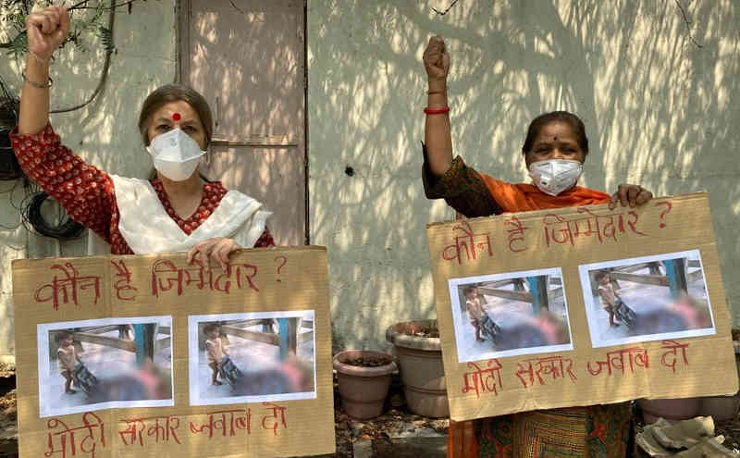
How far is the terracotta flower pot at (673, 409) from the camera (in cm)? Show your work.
Edges: (638, 405), (701, 403)
Real span ~ 39.7 cm
Span in pixels = sqrt((701 - 638)**2 + (405 - 403)**2) = 63 px
Focal length ~ 540 px
Distance from the camera = focal length * real span / span in pixels = 540 * 39.7 / 63 = 340.3 cm
